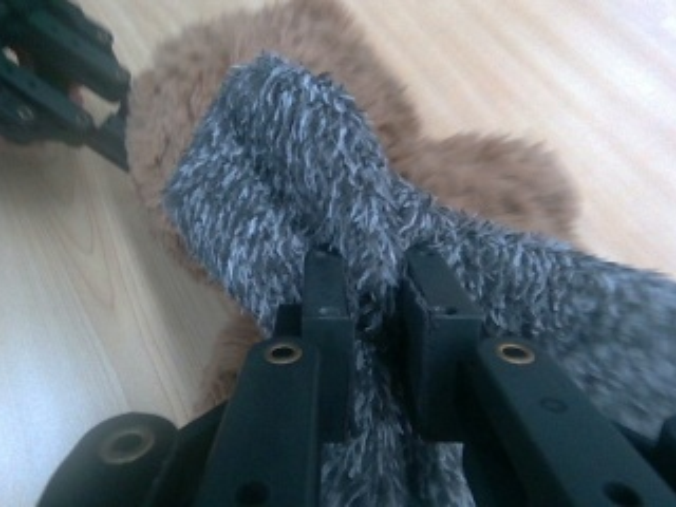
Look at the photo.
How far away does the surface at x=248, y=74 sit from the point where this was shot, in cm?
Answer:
Estimated at 13 centimeters.
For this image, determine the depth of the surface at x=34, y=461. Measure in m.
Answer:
It's roughly 0.22 meters from the lens.
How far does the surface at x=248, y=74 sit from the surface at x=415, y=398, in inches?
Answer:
Looks like 4 inches.
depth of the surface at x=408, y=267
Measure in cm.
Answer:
The surface at x=408, y=267 sits about 10 centimeters away.
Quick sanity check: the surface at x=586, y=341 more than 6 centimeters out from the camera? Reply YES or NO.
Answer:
YES.
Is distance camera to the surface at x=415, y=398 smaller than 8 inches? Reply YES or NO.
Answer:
YES.
